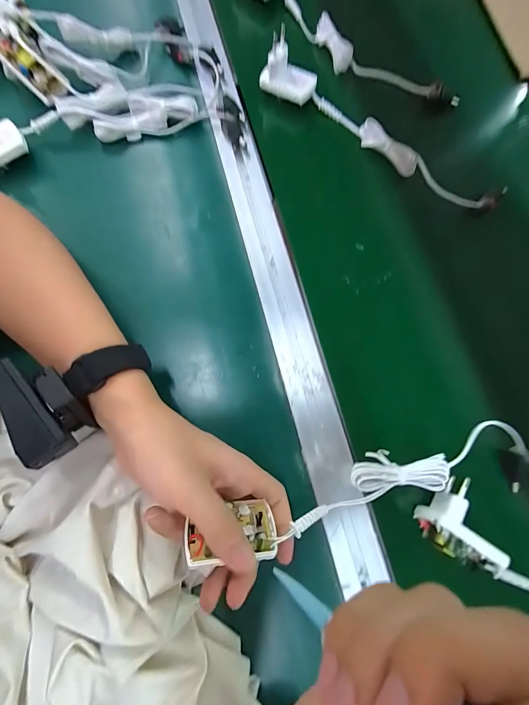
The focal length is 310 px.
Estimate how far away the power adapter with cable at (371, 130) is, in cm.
33.5
